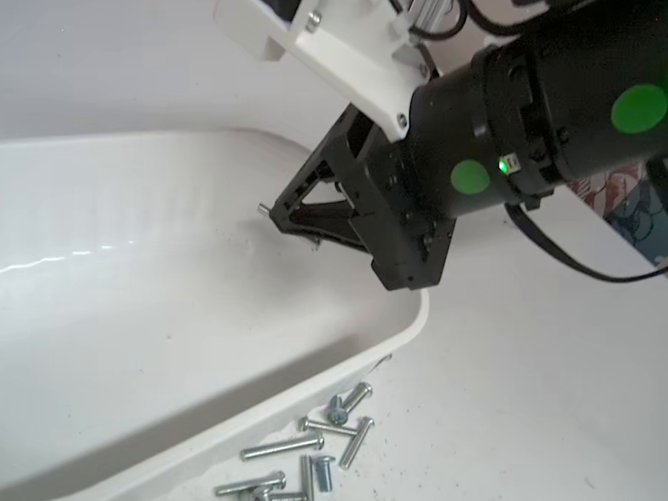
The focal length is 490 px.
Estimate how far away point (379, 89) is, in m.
0.198
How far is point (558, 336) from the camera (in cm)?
41.9
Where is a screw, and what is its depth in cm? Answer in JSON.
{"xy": [364, 422], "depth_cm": 27.9}
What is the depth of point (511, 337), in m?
0.391
